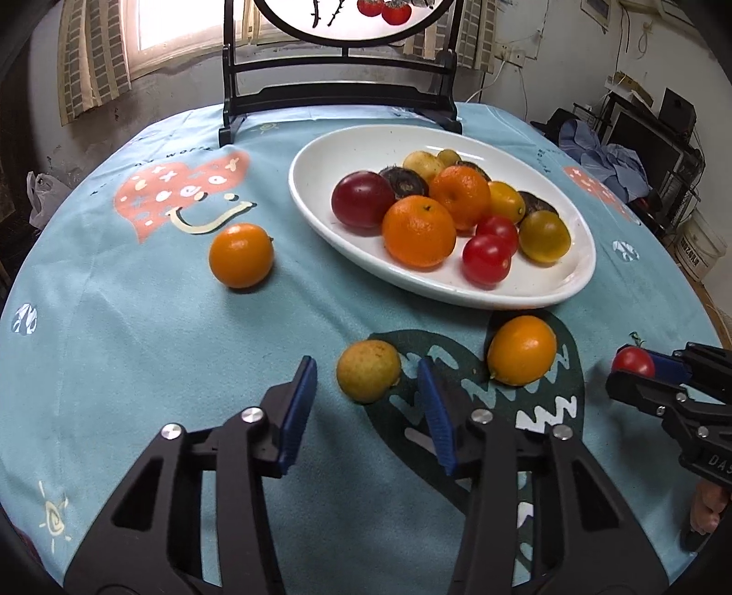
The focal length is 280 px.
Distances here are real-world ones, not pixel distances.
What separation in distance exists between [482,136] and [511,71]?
3.044ft

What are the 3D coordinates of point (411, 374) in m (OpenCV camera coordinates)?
(0.022, 0.040, 0.129)

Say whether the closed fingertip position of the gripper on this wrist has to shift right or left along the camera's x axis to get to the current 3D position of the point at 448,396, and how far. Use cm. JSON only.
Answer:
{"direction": "right", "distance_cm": 2.8}

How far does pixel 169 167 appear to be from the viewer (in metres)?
0.23

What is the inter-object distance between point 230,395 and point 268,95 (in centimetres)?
40.8

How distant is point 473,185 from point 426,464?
16.8 centimetres

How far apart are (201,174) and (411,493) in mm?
309

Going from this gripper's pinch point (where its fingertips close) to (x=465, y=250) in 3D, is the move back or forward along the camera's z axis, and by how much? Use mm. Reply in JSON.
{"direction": "forward", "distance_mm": 23}

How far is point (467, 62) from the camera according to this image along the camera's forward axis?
681 mm

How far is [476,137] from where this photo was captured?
1.250 feet

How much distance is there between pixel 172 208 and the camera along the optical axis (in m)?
0.20

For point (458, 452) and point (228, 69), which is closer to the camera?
point (458, 452)

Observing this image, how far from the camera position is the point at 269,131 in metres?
0.32

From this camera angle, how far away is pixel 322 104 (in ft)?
1.18

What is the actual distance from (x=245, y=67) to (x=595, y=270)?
49.5 centimetres

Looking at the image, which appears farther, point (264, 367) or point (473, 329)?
point (473, 329)

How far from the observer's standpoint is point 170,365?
11.7 cm

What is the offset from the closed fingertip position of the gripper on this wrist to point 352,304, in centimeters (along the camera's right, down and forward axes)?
(-0.7, -2.7, 2.4)

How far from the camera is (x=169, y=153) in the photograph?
279 mm

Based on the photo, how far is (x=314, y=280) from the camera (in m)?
0.16

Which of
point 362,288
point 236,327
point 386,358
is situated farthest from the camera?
point 362,288

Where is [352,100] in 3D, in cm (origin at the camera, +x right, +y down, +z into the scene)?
(-2.1, -29.3, 36.5)

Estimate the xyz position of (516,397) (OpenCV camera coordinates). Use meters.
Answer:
(0.081, 0.058, 0.127)

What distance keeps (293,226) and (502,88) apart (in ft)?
4.12

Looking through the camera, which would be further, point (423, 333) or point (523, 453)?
point (423, 333)

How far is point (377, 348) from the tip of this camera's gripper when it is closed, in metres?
0.02

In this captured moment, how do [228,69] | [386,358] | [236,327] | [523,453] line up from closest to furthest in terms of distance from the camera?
[523,453] → [386,358] → [236,327] → [228,69]
